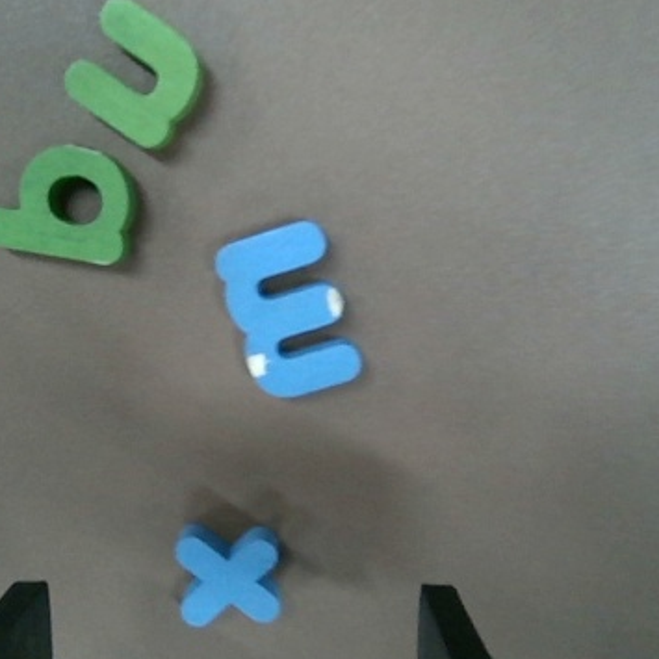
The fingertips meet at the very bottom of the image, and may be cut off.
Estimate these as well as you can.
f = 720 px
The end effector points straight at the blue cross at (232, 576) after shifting 0.001 m to the left and 0.011 m up.
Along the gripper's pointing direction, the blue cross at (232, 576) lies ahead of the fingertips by 0.007 m.
